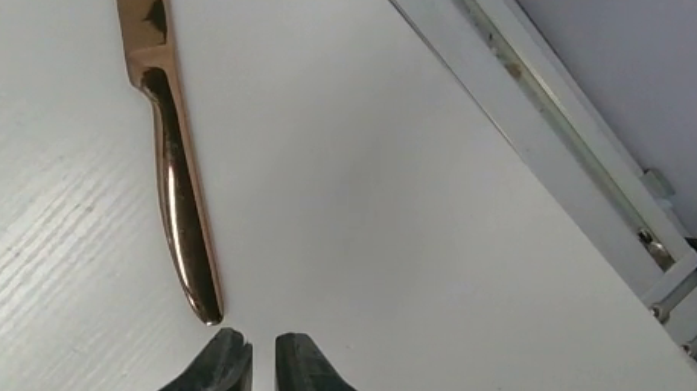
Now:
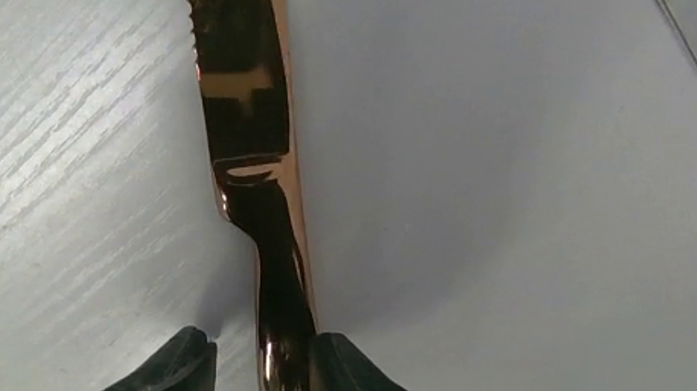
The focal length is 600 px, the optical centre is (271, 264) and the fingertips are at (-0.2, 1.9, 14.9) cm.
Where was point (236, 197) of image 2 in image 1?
[141, 74]
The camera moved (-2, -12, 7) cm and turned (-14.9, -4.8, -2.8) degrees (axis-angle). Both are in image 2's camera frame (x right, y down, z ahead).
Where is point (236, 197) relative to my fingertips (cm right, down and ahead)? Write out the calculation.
In image 1: (141, 74)
Lens distortion: small
Without the rotation = (141, 74) rotated by (14.9, 4.8, 2.8) degrees = (194, -119)
Shift in y = -119 - 197 = -316 px
Pixels from centre = -119 - 264 = -383 px
Depth = (focal length * move down - pixels from centre * move ahead) / shift = (600 * (-12) - (-383) * 7) / (-316) = (-7200 - (-2681)) / (-316) = -4519 / (-316) = 14.3 cm
Right of the camera = (x - centre x) * depth / focal length = (236 - 271) * 14.3 / 600 = -0.8 cm
Down from the camera = (y - centre y) * depth / focal length = (197 - 264) * 14.3 / 600 = -1.6 cm
Offset = (right, down, depth) - fingertips = (-0.8, -1.6, 14.3) - (-0.2, 1.9, 14.9) = (-0.6, -3.5, -0.6) cm
If I closed now, would that point be between the fingertips? no
